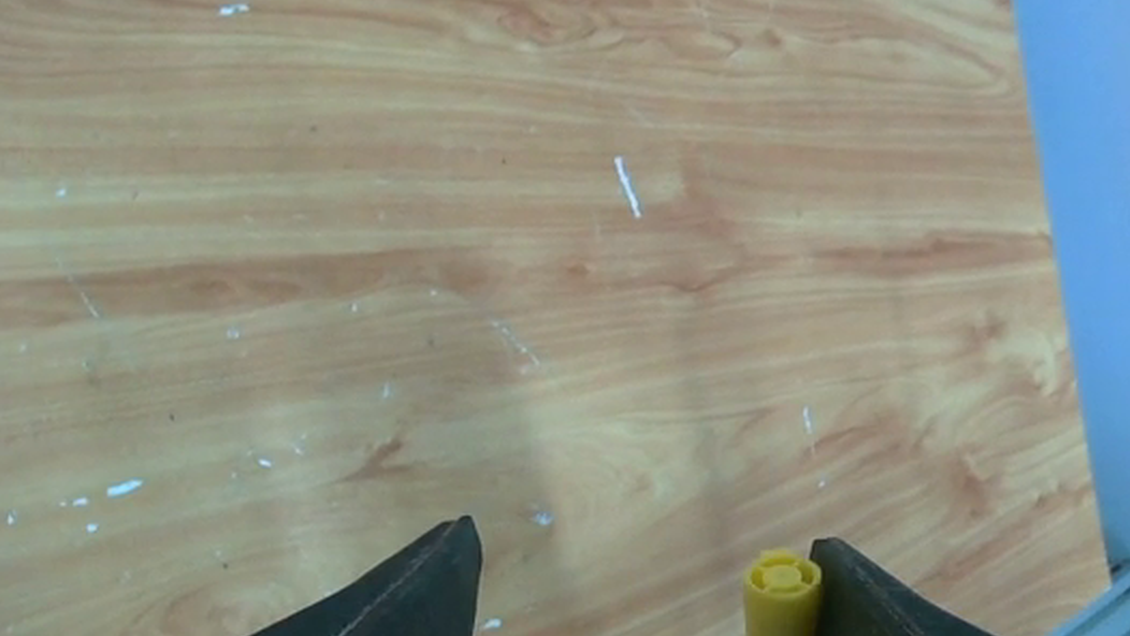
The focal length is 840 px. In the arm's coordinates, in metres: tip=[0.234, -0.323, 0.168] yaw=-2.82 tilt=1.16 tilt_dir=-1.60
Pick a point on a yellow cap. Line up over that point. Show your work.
Yellow cap: at (783, 594)
Going straight down, the gripper lands at: (343, 559)
Gap right in the picture ≈ 0.007 m
Gap up in the picture ≈ -0.007 m
Picture right, in the arm's axes = (cos(yaw), sin(yaw)) = (cos(-2.82), sin(-2.82)) = (-0.949, -0.316)
Picture up, in the arm's axes = (-sin(yaw), cos(yaw)) = (0.316, -0.949)
Move = gap right * picture right + gap up * picture up = 0.007 * (-0.949, -0.316) + (-0.007) * (0.316, -0.949) = (-0.009, 0.004) m
New position = tip + move = (0.234, -0.323) + (-0.009, 0.004) = (0.225, -0.319) m
Distance to move = sqrt((-0.009)^2 + 0.004^2) = 0.010 m
Already lined up (within 0.02 m)? 0.010 < 0.02, so yes
